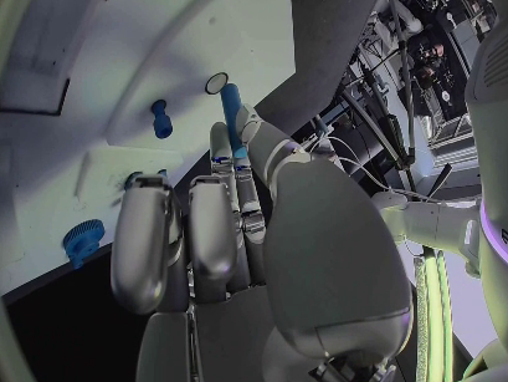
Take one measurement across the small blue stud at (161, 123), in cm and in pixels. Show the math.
Actual size: about 2.3 cm
Edges: (156, 101), (165, 138)
Size in pixels = sqrt((165 - 156)^2 + (138 - 101)^2) = 38 px
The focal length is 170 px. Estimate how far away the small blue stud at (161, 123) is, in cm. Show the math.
Distance = focal length * actual size / size in pixels = 170 * 2.3 / 38 = 10.3 cm
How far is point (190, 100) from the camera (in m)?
0.121
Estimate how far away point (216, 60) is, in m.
0.107
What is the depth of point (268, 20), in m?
0.109
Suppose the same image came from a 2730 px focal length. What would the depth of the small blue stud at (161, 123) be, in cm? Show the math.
Distance = focal length * actual size / size in pixels = 2730 * 2.3 / 38 = 165.2 cm
